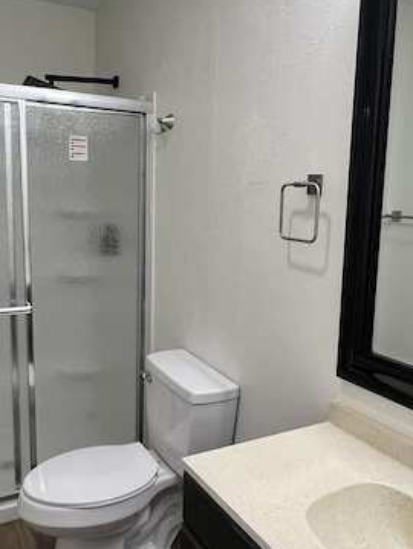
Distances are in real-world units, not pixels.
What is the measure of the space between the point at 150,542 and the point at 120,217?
1.42m

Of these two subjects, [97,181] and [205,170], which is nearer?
[205,170]

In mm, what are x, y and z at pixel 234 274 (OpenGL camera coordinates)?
(100, -2, -1890)

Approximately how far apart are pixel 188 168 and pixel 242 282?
1.93 feet

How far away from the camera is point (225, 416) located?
6.20 ft

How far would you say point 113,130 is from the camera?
244 centimetres

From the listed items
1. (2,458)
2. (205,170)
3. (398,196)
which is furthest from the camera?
(2,458)

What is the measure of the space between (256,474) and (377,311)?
51cm

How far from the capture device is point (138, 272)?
2576 millimetres

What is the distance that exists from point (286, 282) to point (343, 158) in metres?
0.42

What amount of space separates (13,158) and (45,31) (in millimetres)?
1054

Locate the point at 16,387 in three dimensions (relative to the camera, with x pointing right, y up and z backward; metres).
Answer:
(-0.88, -0.52, -2.40)

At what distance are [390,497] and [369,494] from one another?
0.15 ft

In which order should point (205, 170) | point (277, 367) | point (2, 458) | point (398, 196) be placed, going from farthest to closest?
1. point (2, 458)
2. point (205, 170)
3. point (277, 367)
4. point (398, 196)

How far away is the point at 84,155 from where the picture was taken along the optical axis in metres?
2.40

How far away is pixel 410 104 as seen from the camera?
1.27 m

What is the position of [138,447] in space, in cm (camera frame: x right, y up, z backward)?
(-27, -69, -209)

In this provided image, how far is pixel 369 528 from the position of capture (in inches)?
45.6

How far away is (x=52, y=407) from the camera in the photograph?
252 centimetres

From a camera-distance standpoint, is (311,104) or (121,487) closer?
(311,104)

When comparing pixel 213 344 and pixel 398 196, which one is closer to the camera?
pixel 398 196

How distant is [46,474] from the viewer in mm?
1854

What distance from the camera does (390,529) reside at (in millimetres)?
1157
